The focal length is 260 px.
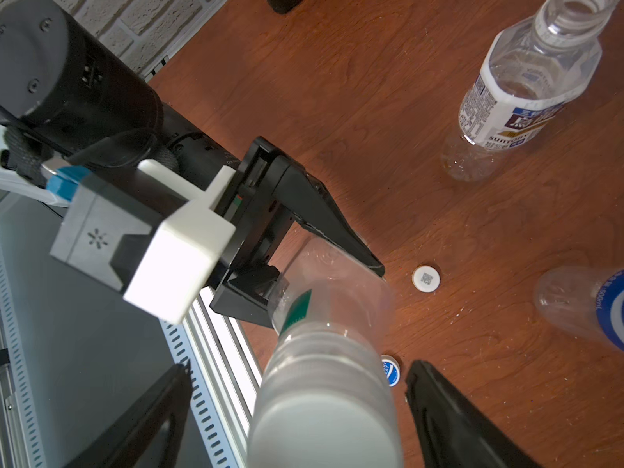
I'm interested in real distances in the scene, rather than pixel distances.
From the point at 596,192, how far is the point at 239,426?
0.521 m

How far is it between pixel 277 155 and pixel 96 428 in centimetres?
58.6

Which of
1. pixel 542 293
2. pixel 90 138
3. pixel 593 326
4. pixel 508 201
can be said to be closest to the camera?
pixel 90 138

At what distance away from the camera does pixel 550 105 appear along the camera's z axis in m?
0.176

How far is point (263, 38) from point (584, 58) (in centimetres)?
42.0

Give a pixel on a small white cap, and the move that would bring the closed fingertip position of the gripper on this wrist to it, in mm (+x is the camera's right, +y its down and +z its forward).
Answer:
(426, 277), offset (143, 1, 233)

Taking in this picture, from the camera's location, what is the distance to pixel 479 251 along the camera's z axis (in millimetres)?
324

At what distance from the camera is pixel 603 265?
29.4 centimetres

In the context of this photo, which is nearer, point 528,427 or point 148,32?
point 528,427

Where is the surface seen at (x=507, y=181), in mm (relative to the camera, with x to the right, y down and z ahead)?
(233, -60, 324)

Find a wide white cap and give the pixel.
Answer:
[325,429]

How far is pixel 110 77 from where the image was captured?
127mm

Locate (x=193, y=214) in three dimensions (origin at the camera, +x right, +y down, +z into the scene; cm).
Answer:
(-4.2, -0.7, 9.0)

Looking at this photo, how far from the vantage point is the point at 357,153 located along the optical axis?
0.373m

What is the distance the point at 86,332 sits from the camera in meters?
0.470

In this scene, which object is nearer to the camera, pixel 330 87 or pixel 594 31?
pixel 594 31

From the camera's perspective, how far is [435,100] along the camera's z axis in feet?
1.160

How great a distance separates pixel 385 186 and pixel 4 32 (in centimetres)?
34.5

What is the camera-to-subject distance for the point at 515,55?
0.171 metres
